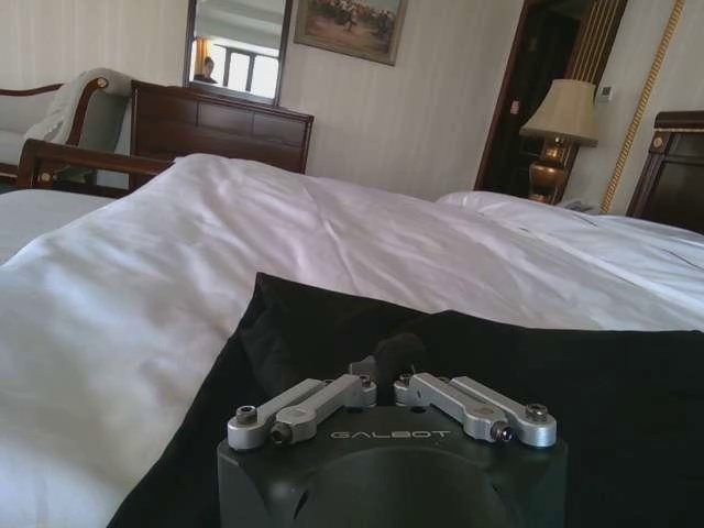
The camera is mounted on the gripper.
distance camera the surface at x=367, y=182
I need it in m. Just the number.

3.725

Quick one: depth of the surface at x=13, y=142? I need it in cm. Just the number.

259.1

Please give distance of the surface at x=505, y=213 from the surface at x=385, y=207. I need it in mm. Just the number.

545

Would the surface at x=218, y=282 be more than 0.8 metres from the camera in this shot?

no

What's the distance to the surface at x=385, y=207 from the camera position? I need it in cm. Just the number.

114.6

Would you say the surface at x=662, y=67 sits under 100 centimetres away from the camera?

no

